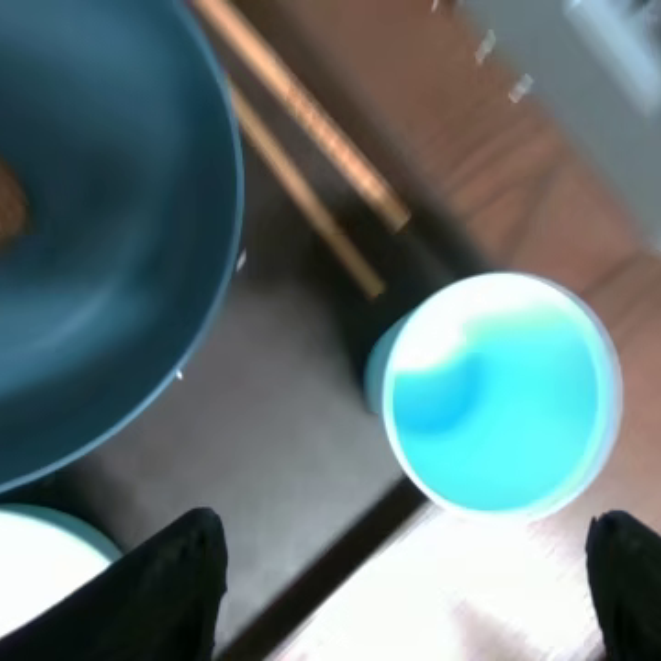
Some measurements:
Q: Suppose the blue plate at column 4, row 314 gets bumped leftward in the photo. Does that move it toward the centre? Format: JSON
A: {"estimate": "no"}
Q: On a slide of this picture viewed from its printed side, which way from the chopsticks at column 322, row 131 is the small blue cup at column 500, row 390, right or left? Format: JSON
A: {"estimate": "right"}
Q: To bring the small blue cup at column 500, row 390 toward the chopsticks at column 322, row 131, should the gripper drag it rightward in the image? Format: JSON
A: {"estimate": "no"}
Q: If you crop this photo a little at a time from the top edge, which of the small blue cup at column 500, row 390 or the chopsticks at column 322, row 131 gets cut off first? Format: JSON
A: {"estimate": "the chopsticks"}
